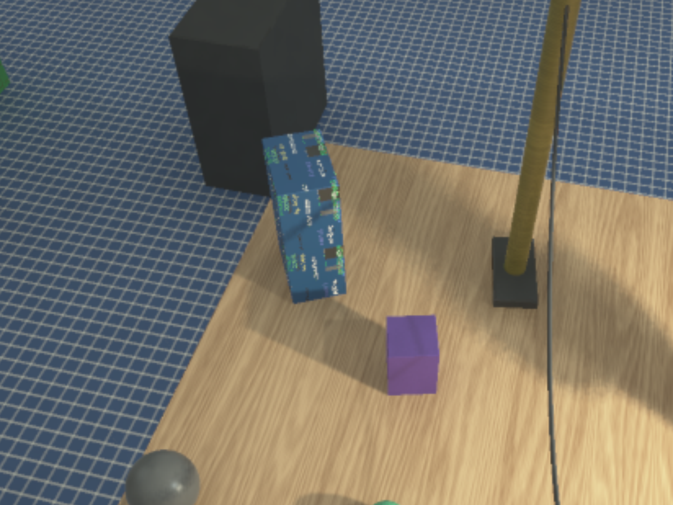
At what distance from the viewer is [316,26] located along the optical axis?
2.096 meters

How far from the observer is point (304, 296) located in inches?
35.00

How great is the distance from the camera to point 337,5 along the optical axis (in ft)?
8.839

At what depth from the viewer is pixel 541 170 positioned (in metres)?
0.773

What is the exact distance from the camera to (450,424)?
775 millimetres

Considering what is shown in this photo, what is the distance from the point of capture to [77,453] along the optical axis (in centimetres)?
157.6

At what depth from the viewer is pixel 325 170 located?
0.795 m

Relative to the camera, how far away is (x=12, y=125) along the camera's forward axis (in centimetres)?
232.0
